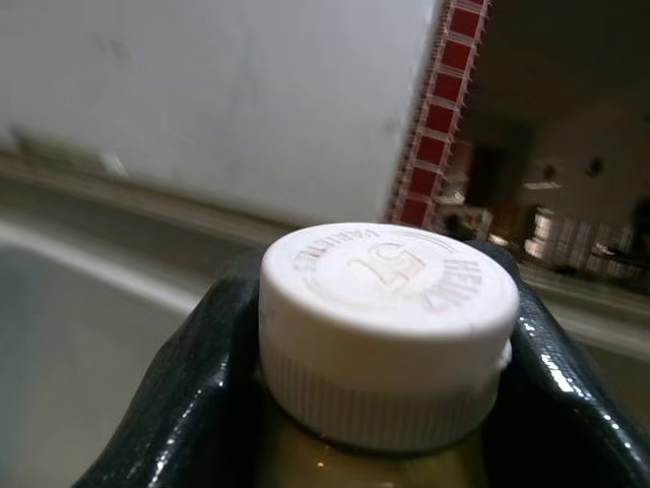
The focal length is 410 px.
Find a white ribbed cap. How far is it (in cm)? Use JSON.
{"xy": [389, 296], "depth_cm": 6.0}
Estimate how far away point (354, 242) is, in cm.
7.1
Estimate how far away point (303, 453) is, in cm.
6.0
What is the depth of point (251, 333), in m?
0.065
